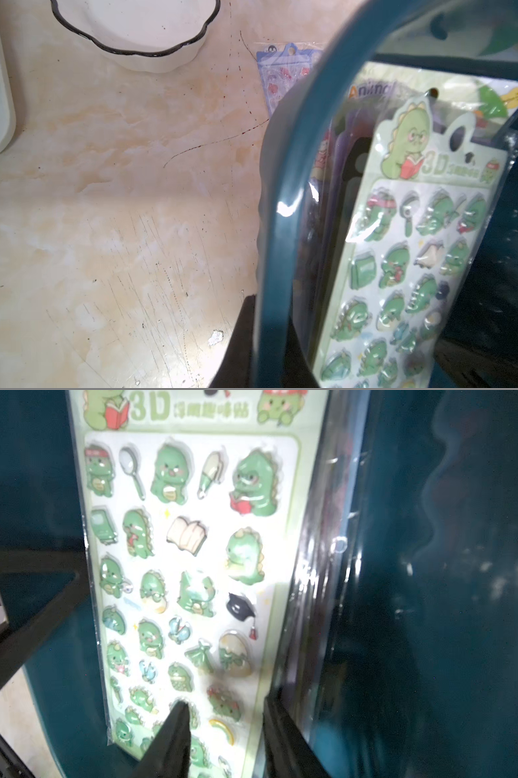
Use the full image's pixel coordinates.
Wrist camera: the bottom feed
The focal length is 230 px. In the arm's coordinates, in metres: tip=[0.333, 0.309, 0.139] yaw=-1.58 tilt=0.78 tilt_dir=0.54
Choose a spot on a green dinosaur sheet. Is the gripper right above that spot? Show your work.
Green dinosaur sheet: at (183, 547)
Going straight down, the gripper lands at: (243, 706)
Error right in the picture ≈ -0.016 m
Error up in the picture ≈ 0.066 m
Picture right, in the arm's axes = (cos(yaw), sin(yaw)) = (cos(-1.58), sin(-1.58)) = (-0.009, -1.000)
Picture up, in the arm's axes = (-sin(yaw), cos(yaw)) = (1.000, -0.009)
Move = error right · picture right + error up · picture up = -0.016 · (-0.009, -1.000) + 0.066 · (1.000, -0.009) = (0.066, 0.015) m
New position = tip + move = (0.333, 0.309) + (0.066, 0.015) = (0.399, 0.324) m
Length of the move = √(0.066² + 0.015²) = 0.068 m
Lined up (within 0.02 m)? 0.068 ≥ 0.02, so no
